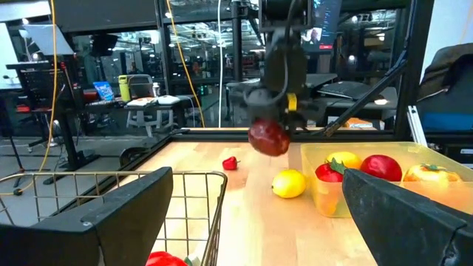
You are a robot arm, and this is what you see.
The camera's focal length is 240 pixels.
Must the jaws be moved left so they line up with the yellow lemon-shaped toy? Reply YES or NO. NO
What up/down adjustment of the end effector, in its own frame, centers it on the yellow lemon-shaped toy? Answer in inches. Down: 7.1 inches
